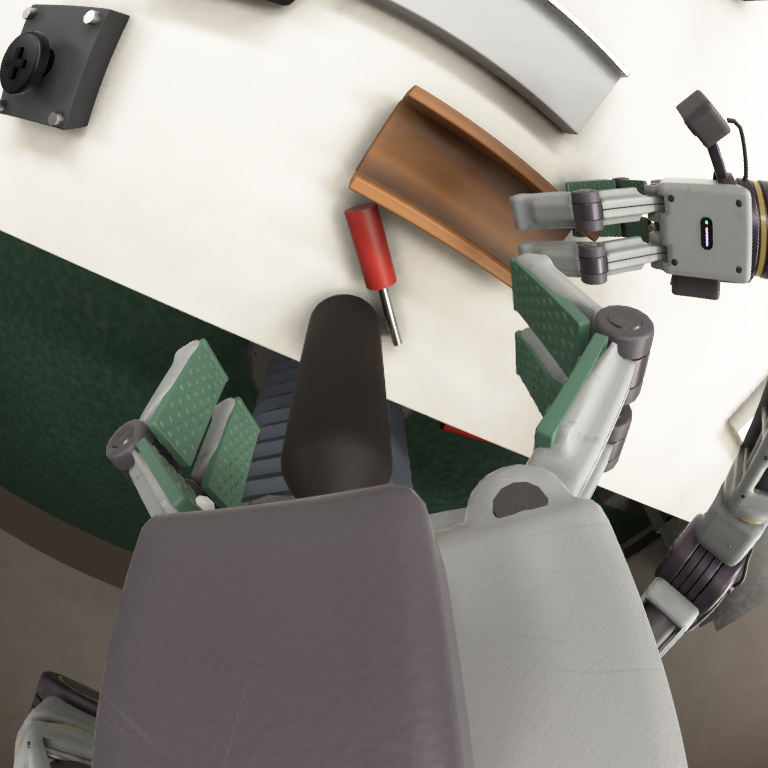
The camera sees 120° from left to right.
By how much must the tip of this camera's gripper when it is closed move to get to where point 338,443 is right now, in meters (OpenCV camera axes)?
(-0.018, 0.043, 0.055)

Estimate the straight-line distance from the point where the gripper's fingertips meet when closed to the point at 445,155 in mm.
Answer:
196

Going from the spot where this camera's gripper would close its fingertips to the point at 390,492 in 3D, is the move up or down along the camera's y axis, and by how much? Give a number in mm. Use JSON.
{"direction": "down", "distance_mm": 20}

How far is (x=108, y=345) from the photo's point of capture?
1.273 m

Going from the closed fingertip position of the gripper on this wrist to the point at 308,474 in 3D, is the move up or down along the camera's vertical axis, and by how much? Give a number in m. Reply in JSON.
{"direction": "down", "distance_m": 0.059}

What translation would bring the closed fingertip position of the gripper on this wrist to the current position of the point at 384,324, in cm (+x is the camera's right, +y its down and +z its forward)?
(0.7, -4.7, 21.9)

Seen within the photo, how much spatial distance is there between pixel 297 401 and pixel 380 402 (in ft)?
0.173

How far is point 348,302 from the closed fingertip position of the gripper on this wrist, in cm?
19.0

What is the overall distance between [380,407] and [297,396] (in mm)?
54

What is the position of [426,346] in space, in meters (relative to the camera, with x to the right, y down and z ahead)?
(0.044, -0.038, 0.373)

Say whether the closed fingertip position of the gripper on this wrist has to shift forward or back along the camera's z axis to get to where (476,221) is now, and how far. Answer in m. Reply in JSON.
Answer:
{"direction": "forward", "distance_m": 0.134}

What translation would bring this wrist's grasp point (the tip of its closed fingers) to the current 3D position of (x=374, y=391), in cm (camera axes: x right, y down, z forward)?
(0.0, 1.6, 10.0)

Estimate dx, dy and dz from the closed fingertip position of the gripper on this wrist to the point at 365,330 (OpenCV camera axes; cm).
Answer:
(-0.8, -3.1, 15.2)

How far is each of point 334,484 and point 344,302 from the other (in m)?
0.179

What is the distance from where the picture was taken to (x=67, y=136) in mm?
194

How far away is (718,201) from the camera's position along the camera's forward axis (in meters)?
0.121

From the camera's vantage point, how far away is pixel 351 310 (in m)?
0.303

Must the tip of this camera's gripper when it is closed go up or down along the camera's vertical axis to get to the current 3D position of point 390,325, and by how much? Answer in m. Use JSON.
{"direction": "up", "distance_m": 0.042}

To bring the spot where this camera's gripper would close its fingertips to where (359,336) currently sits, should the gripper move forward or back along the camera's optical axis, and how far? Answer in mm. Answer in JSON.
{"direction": "forward", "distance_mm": 140}

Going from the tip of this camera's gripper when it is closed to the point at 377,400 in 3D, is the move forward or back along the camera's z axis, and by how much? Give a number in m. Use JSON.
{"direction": "forward", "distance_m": 0.096}
